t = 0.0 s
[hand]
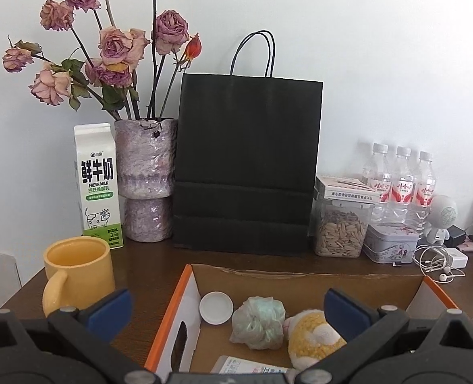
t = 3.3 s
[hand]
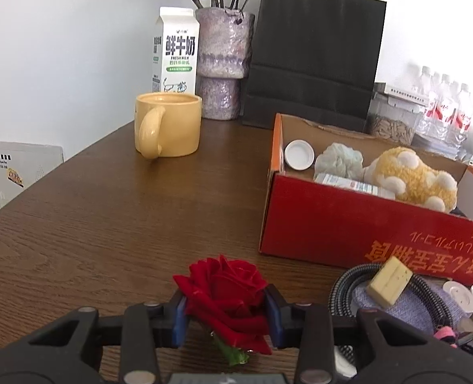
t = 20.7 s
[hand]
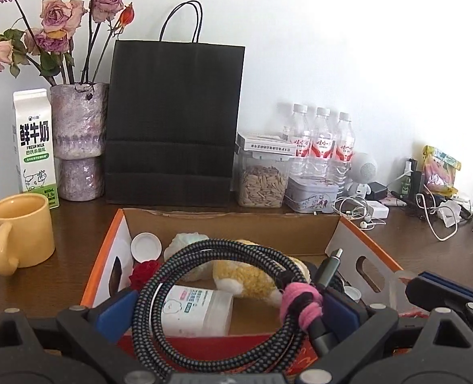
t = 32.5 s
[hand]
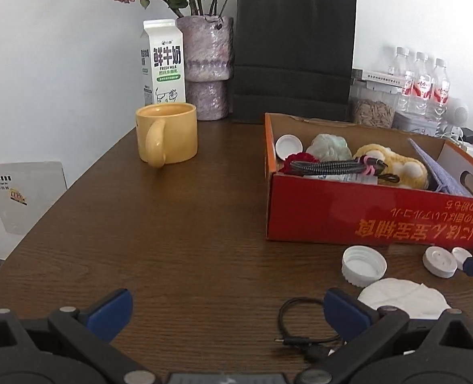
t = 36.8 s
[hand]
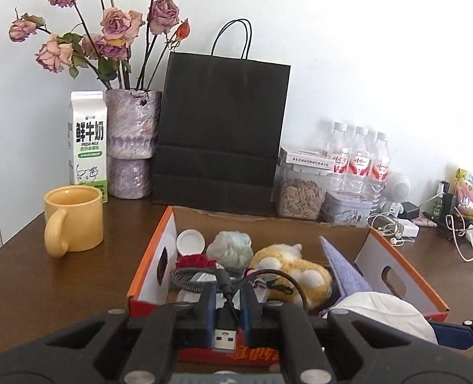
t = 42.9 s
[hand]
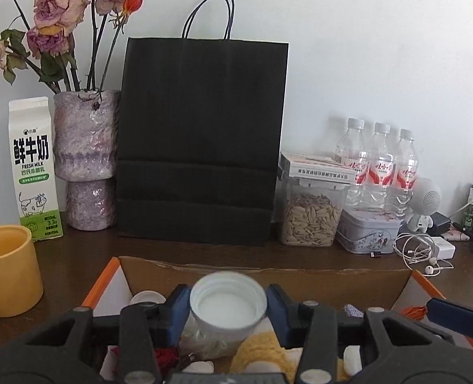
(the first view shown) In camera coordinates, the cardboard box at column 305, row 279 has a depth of 0.354 m.
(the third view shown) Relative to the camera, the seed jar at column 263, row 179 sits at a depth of 0.616 m.
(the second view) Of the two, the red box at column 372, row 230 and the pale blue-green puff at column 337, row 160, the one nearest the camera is the red box.
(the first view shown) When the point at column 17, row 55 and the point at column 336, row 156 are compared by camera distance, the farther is the point at column 336, row 156.
